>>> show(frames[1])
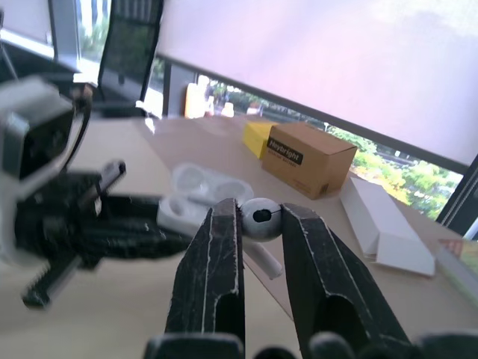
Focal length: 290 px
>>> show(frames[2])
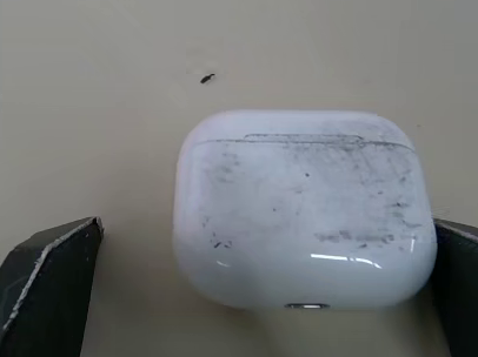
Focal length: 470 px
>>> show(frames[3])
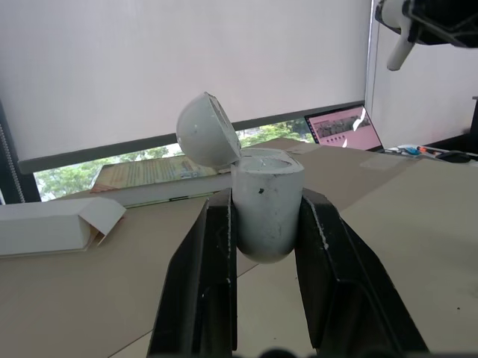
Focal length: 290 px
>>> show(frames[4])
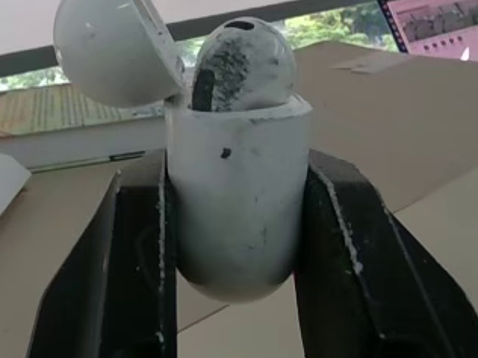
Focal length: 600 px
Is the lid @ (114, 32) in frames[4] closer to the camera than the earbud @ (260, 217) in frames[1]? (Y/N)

Y

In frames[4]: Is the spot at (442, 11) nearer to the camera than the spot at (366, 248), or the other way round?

the spot at (366, 248)

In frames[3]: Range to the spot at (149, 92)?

74.6 cm

